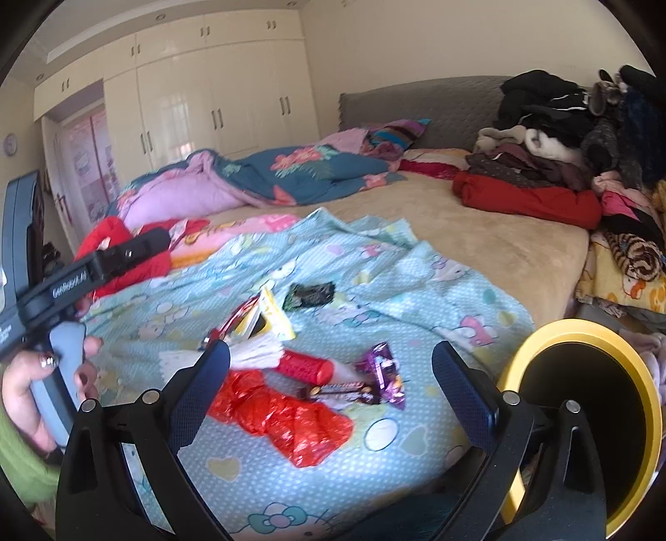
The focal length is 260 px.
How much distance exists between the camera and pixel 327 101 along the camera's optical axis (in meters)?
2.44

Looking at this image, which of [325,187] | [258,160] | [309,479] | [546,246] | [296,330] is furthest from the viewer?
[258,160]

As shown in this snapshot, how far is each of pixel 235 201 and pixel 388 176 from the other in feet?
2.27

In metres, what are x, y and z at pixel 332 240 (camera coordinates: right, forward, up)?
(0.002, 0.496, 0.064)

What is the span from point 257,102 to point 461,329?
300.1 centimetres

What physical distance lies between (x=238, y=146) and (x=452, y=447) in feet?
9.72

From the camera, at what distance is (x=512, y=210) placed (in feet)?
1.96

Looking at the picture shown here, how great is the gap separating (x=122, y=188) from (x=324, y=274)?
275.1cm

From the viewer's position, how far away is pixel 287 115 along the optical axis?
100.43 inches

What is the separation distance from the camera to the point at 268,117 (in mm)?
2455

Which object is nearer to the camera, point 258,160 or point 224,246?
point 224,246

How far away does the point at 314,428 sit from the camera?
191mm

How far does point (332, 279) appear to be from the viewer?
42.9 centimetres

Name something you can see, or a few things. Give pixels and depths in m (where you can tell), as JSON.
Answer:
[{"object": "crumpled red plastic bag", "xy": [287, 416], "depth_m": 0.196}, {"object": "yellow wrapper", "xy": [271, 312], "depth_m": 0.316}, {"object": "yellow-rimmed black bin", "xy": [590, 411]}, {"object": "purple foil wrapper", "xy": [384, 370], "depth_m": 0.232}, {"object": "dark packet", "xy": [310, 293], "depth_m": 0.368}, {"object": "red tube", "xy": [306, 368], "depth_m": 0.246}]

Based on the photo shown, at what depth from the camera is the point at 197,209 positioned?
105.0 cm

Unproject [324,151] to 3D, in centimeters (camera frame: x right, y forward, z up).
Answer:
(-3.0, 98.3, 51.0)

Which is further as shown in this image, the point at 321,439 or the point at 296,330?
the point at 296,330

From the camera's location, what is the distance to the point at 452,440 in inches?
7.49
